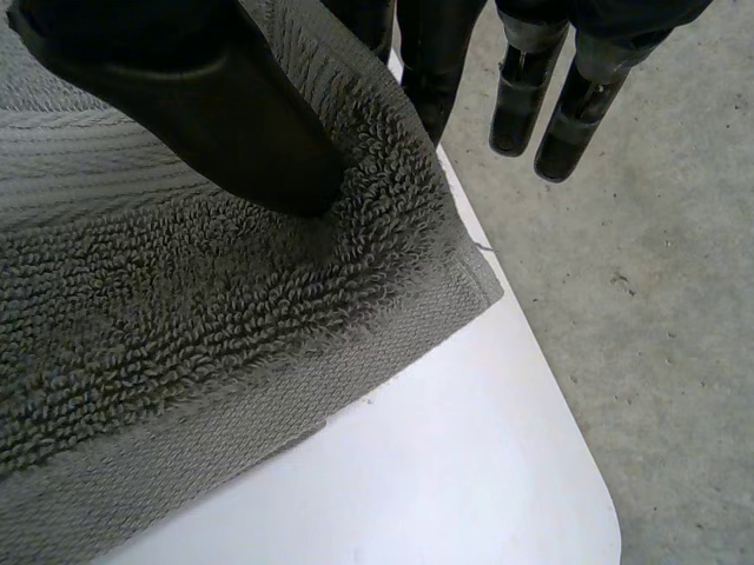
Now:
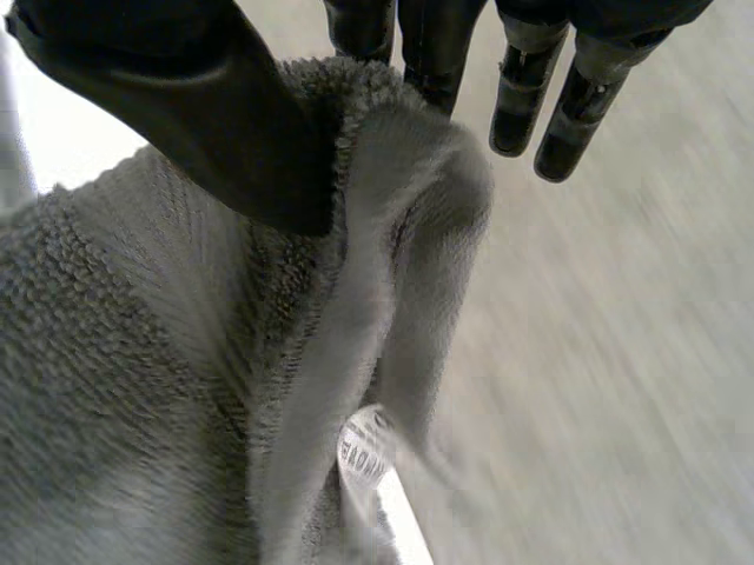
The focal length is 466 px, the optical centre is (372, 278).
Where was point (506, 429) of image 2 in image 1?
[642, 220]
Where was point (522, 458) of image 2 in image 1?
[663, 252]
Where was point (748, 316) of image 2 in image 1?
out of view
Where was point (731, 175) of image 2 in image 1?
out of view
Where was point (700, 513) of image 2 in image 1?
out of view
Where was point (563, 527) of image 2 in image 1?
[715, 324]
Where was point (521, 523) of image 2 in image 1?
[659, 324]
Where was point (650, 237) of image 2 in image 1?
out of view
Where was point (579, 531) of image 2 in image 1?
[735, 327]
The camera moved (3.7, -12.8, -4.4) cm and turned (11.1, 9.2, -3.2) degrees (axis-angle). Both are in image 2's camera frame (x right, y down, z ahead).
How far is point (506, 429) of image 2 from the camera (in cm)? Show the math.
Match in image 1: (642, 220)
Lens distortion: small
Corrected for the turn = (642, 220) rotated by (-11.1, -9.2, 3.2) degrees = (549, 324)
Parallax in y = 324 - 429 = -105 px
Pixels from centre = 324 - 278 = 46 px
Depth = (focal length * move down - pixels from centre * move ahead) / parallax = (466 * (-12.8) - 46 * (-4.4)) / (-105) = (-5964.8 - (-202.4)) / (-105) = -5762.4 / (-105) = 54.9 cm
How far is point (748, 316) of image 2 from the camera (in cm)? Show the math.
Match in image 1: out of view, so can't triangulate
Depth by eye: about 46.3 cm
